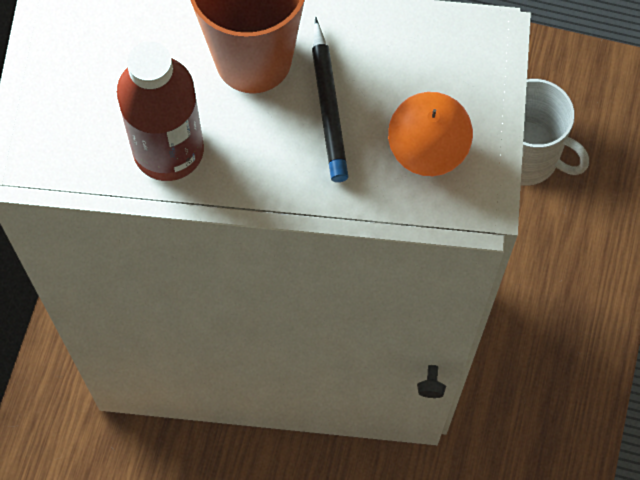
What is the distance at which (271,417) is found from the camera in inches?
63.77

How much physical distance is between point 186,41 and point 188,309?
0.262 meters

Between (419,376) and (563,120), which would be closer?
(419,376)

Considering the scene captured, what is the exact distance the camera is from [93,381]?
5.103 feet

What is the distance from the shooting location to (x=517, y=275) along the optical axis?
174.0 cm

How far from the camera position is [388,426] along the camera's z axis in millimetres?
1603

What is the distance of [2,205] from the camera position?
1104 millimetres

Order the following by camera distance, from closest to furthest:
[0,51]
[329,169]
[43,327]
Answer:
[329,169] < [43,327] < [0,51]

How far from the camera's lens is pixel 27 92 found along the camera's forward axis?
1.133 metres

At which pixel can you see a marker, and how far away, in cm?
(329, 107), 111.4 cm

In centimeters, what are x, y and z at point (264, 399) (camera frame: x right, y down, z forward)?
(-6.0, 17.1, 155.1)

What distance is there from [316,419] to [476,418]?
19.7 centimetres

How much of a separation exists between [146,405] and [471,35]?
669mm

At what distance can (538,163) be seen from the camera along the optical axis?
172.4 cm

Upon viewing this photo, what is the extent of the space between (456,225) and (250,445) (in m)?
0.646

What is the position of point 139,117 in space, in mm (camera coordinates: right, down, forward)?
(-126, -86, 1013)

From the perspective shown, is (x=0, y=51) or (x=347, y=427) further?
(x=0, y=51)

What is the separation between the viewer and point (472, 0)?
2836 mm
